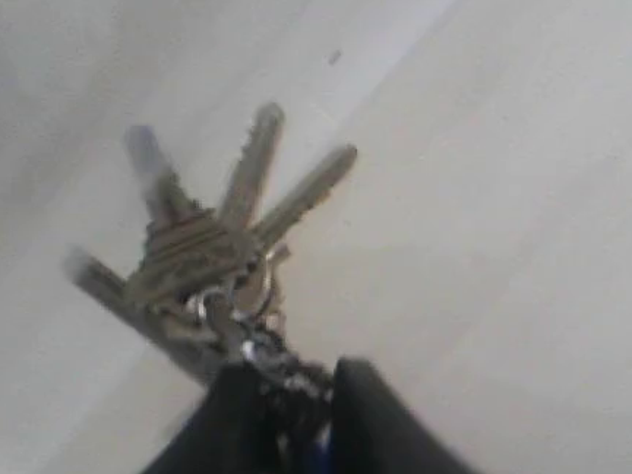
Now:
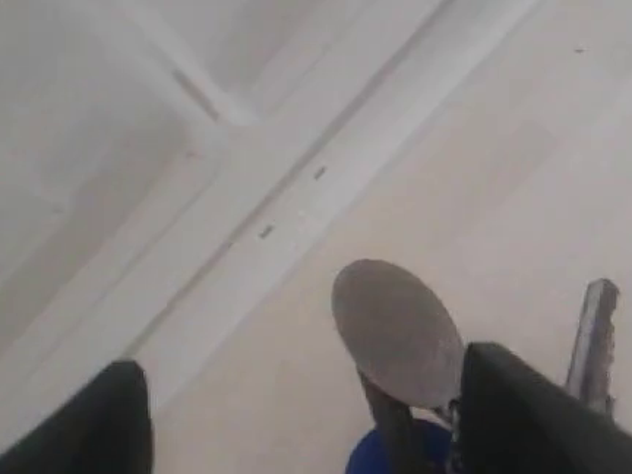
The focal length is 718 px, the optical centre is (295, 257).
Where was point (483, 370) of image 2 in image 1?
on the gripper
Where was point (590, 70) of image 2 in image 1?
out of view
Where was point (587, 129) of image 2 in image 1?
out of view
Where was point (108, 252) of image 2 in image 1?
[102, 141]
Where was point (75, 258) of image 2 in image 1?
[64, 149]
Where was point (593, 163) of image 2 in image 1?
out of view
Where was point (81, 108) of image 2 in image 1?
out of view
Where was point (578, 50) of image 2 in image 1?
out of view
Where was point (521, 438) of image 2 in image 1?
on the gripper
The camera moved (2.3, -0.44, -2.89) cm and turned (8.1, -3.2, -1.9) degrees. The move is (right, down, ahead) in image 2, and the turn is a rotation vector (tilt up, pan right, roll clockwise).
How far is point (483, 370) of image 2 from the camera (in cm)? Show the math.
Match in image 1: it moves with the camera, so can't triangulate
Depth ≈ 11.5 cm
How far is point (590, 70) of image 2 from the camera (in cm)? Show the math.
Match in image 1: out of view, so can't triangulate
Depth ≈ 26.5 cm
